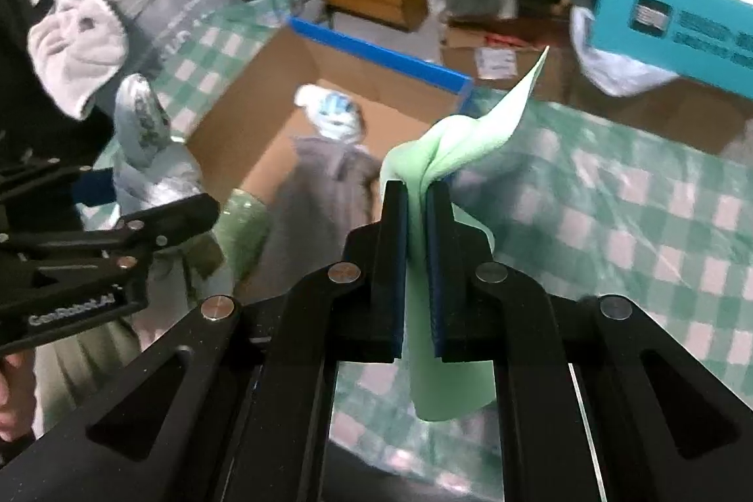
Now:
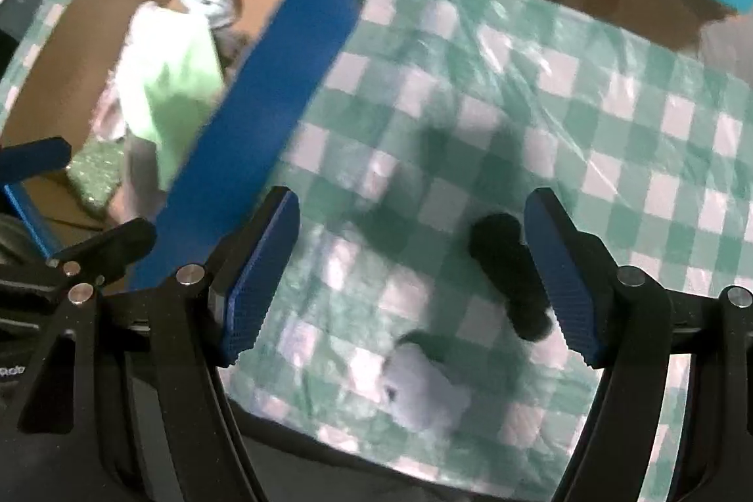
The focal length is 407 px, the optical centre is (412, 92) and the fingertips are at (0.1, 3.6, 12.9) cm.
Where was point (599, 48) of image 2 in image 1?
[667, 162]
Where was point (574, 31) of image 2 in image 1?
[648, 150]
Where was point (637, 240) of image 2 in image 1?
[695, 312]
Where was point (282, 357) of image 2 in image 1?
[412, 418]
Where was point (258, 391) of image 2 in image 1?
[386, 448]
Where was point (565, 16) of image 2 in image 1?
[641, 138]
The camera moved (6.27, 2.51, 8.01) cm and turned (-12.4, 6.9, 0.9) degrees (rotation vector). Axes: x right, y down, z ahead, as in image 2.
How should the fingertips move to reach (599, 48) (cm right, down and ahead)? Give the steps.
In image 1: (667, 162)
Lens distortion: too large to triangulate
Estimated depth ≈ 31.9 cm
Right of the camera ≈ 15.9 cm
Down from the camera ≈ -3.7 cm
From the fingertips = (right, down, depth) - fingertips = (15.9, -3.7, 31.9) - (0.1, 3.6, 12.9) = (15.8, -7.3, 19.0) cm
Would the fingertips close on that exact spot? no
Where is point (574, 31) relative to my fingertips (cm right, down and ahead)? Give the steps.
In image 1: (648, 150)
Lens distortion: too large to triangulate
Estimated depth ≈ 32.4 cm
Right of the camera ≈ 13.8 cm
Down from the camera ≈ -5.2 cm
From the fingertips = (right, down, depth) - fingertips = (13.8, -5.2, 32.4) - (0.1, 3.6, 12.9) = (13.7, -8.8, 19.5) cm
Would the fingertips close on that exact spot? no
